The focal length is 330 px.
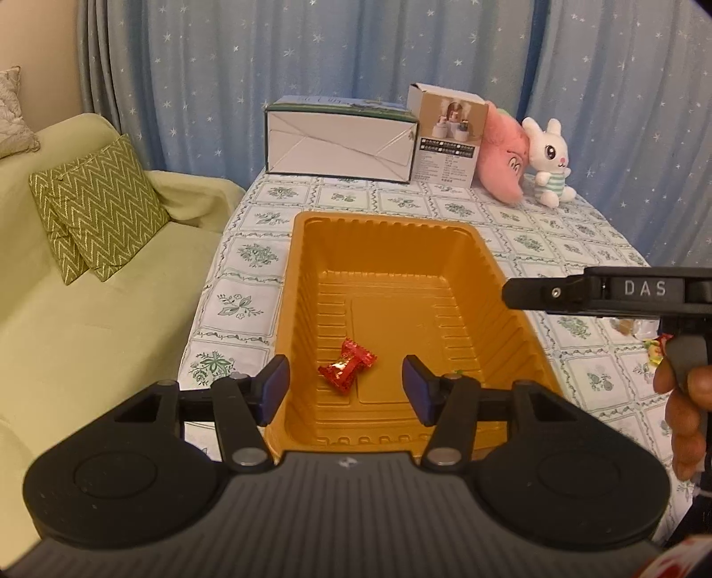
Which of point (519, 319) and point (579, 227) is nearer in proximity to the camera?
point (519, 319)

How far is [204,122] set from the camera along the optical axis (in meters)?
0.99

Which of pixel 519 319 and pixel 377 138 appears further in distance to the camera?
pixel 377 138

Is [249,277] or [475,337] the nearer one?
[475,337]

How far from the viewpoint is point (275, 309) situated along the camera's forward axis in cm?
34.1

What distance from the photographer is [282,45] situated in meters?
0.76

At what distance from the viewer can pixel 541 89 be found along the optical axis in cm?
63.4

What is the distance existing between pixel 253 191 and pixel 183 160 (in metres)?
0.78

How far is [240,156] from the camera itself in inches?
41.10

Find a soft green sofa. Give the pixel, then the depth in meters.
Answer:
(89, 320), 0.685 meters

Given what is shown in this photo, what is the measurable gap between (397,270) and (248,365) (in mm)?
208

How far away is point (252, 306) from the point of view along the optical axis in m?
0.34

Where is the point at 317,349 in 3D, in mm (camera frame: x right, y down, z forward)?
(-29, 64, 307)

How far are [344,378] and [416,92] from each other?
1.748ft

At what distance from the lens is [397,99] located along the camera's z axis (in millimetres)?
816

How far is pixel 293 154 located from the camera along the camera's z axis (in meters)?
0.57

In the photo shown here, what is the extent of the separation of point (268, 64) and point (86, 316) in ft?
2.88

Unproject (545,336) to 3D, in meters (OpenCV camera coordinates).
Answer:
(0.232, 0.065, 0.339)
